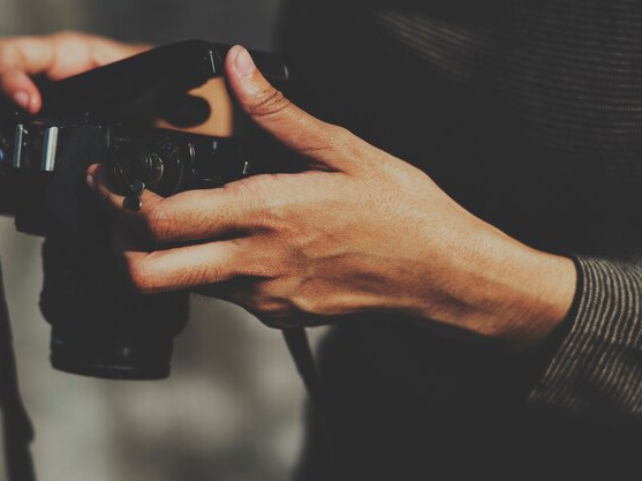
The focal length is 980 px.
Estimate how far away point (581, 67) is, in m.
0.457
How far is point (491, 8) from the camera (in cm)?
48.0
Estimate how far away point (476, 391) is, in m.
0.493
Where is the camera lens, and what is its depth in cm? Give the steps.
Pixel: (105, 315)
Endpoints: (43, 255), (167, 374)
Apparent span = √((167 − 43)² + (374 − 255)²) = 172 px
True span ≈ 7.5 cm
Depth = focal length × true span / apparent span = 980 × 7.5 / 172 = 42.7 cm
